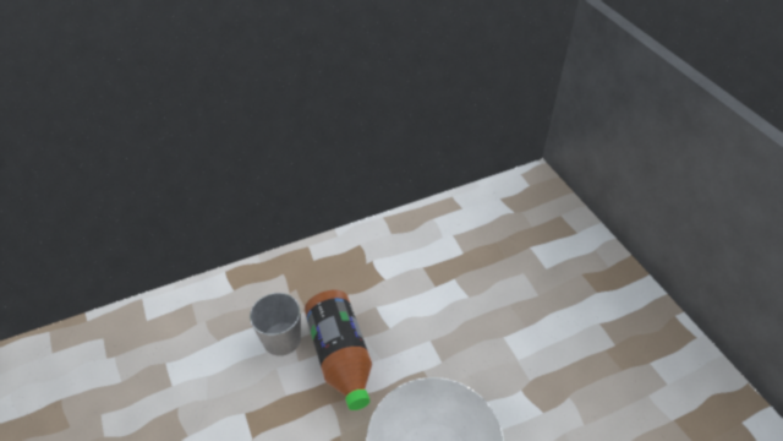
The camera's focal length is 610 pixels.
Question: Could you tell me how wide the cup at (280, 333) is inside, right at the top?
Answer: ~7 cm.

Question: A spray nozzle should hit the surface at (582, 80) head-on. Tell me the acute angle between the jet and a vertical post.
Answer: ~90°.

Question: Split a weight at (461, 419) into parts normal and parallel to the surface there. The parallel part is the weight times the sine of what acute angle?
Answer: ~39°.

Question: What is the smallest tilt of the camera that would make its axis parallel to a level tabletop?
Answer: ~48°.

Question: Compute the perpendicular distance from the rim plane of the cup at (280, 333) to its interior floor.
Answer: ~7 cm.

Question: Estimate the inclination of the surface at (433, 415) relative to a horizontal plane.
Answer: ~35°.

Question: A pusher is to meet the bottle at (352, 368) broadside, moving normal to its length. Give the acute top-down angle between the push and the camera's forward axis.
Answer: ~71°.

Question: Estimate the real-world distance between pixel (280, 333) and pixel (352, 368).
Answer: ~11 cm.

